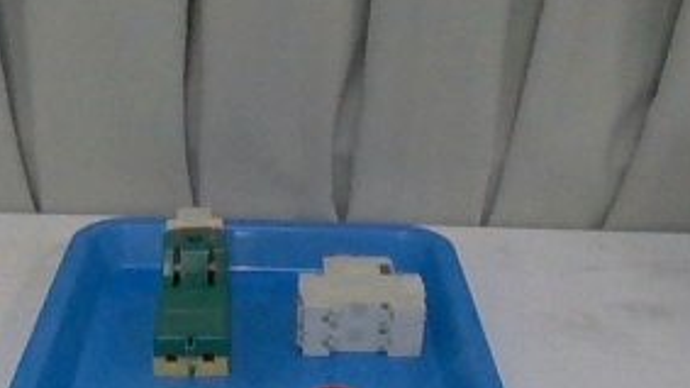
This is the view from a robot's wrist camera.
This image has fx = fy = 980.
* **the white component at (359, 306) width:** 3.0in
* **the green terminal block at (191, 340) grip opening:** 1.6in
